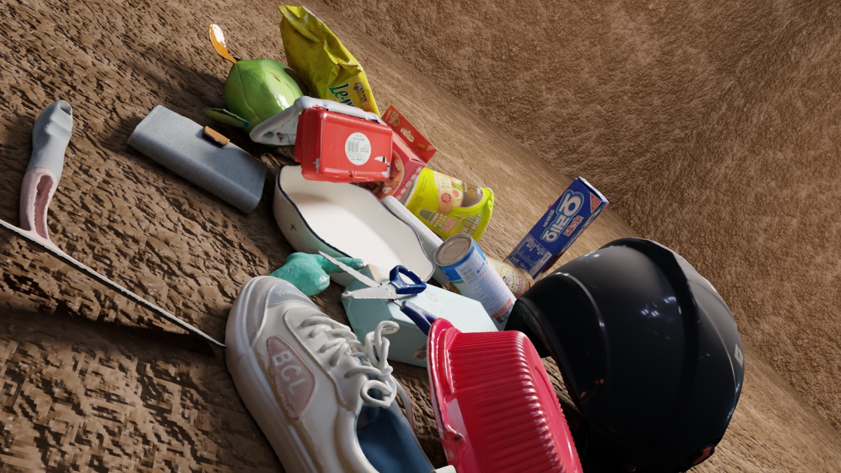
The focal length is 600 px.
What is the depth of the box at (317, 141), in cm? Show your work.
Edges: (249, 133), (392, 157)
Actual size ~ 17.0 cm
Size in pixels = sqrt((392 - 249)**2 + (157 - 133)**2) = 145 px
Distance = focal length * actual size / size in pixels = 600 * 17.0 / 145 = 70.3 cm
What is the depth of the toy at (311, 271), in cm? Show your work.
Edges: (269, 274), (363, 264)
Actual size ~ 8.5 cm
Size in pixels = sqrt((363 - 269)**2 + (274 - 264)**2) = 95 px
Distance = focal length * actual size / size in pixels = 600 * 8.5 / 95 = 53.7 cm
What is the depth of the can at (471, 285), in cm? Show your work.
Edges: (444, 240), (508, 317)
Actual size ~ 12.3 cm
Size in pixels = sqrt((508 - 444)**2 + (317 - 240)**2) = 100 px
Distance = focal length * actual size / size in pixels = 600 * 12.3 / 100 = 73.8 cm
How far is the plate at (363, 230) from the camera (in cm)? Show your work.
Edges: (272, 209), (433, 264)
Actual size ~ 19.2 cm
Size in pixels = sqrt((433 - 272)**2 + (264 - 209)**2) = 170 px
Distance = focal length * actual size / size in pixels = 600 * 19.2 / 170 = 67.8 cm
